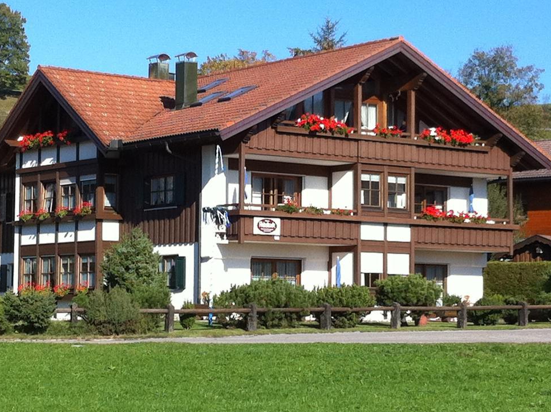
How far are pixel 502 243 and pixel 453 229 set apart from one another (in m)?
2.42

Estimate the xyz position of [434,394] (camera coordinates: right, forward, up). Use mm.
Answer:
(2197, 16766, -2590)

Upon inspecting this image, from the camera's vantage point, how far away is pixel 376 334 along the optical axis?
101 ft

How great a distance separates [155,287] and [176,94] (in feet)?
39.1

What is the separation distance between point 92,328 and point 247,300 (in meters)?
4.98

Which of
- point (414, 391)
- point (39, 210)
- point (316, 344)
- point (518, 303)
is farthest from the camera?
point (39, 210)

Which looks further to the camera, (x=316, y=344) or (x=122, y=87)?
(x=122, y=87)

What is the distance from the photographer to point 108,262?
35761mm

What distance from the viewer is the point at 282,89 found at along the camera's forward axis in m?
38.5

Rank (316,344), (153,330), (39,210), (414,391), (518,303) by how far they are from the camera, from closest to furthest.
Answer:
(414,391), (316,344), (153,330), (518,303), (39,210)

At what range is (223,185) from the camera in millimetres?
38215

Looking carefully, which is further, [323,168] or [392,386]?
[323,168]

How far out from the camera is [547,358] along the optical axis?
69.0 feet

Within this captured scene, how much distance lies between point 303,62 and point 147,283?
11247 millimetres

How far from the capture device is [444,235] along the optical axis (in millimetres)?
42142

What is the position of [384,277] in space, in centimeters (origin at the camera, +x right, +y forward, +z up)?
(365, 4063, -239)

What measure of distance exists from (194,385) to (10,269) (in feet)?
100

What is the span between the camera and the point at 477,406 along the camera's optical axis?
51.1 ft

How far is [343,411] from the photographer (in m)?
15.2

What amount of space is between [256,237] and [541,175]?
23.9 meters

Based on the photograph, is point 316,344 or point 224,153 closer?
point 316,344

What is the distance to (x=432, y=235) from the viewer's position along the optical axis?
1648 inches

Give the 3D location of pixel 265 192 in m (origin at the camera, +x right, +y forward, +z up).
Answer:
(-0.33, 40.38, 0.46)
